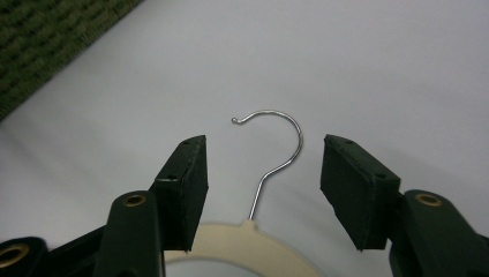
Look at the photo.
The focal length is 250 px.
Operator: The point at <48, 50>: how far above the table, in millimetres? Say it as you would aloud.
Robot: Twenty-three millimetres.
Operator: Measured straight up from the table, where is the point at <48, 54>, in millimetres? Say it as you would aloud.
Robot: Twenty-one millimetres.
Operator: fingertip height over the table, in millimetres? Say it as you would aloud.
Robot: Forty-seven millimetres.
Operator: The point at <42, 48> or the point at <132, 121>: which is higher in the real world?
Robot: The point at <42, 48>.
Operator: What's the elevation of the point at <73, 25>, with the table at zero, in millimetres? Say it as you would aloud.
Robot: Twenty-six millimetres.
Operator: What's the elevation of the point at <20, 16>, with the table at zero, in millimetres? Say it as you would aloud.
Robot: Fifty-five millimetres.
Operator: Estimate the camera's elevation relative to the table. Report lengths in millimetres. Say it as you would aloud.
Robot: One hundred forty-seven millimetres.
